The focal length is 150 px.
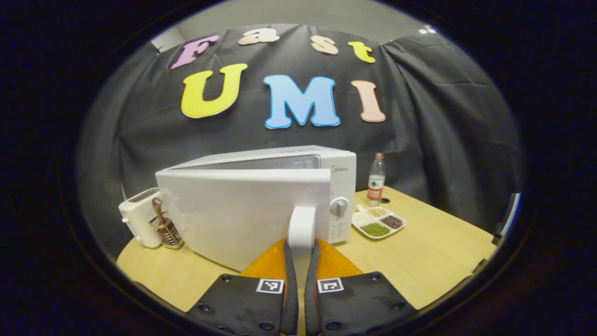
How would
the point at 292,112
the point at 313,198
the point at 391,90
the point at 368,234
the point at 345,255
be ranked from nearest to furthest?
the point at 313,198
the point at 345,255
the point at 368,234
the point at 292,112
the point at 391,90

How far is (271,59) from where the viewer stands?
0.560m

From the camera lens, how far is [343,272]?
7.8cm

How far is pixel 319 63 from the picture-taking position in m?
0.616

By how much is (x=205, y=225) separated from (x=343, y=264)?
21.7cm

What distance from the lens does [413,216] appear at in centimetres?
40.7

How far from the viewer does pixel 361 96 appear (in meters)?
0.693

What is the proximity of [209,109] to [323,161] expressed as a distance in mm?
595

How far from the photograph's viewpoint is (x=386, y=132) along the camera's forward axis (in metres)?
0.735

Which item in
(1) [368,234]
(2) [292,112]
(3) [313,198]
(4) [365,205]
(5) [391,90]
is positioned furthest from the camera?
(5) [391,90]

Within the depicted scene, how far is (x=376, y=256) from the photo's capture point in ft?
0.891

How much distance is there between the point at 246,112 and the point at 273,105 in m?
0.128

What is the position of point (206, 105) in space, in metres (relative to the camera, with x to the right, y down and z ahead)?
(-0.417, -0.334, 0.522)

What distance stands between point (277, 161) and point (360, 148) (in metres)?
0.583

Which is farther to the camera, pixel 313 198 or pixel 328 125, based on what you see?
pixel 328 125

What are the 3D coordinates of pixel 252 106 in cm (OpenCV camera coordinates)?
(-20.6, -32.2, 58.3)

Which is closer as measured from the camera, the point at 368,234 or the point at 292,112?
the point at 368,234

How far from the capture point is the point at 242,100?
0.566 metres

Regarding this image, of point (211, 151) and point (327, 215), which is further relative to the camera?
point (211, 151)

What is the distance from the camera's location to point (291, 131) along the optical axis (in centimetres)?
64.7

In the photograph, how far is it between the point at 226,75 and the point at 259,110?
29.6cm

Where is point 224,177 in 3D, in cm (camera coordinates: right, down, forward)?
(-8.8, 0.9, 16.1)

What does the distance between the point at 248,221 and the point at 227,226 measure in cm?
4.5
